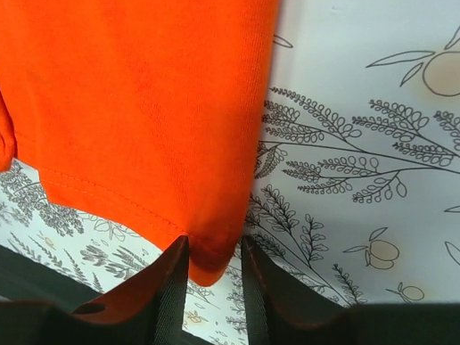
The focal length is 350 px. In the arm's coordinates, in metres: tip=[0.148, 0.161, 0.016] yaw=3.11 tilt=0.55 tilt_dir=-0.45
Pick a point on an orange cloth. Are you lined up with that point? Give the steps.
Orange cloth: pixel (133, 82)
Going straight down, the gripper lands at: (214, 243)
Gap right in the image ≈ -0.035 m
Gap up in the image ≈ 0.063 m
Image right, in the arm's axes = (cos(yaw), sin(yaw)) = (cos(3.11), sin(3.11)) = (-1.000, 0.032)
Image up, in the arm's axes = (-sin(yaw), cos(yaw)) = (-0.032, -1.000)
Move = gap right × image right + gap up × image up = -0.035 × (-1.000, 0.032) + 0.063 × (-0.032, -1.000) = (0.033, -0.064) m
Goal = tip + move = (0.148, 0.161) + (0.033, -0.064) = (0.181, 0.097) m
Distance to move = √(0.033² + (-0.064)²) = 0.072 m
Lined up (within 0.02 m)? 0.072 ≥ 0.02, so no
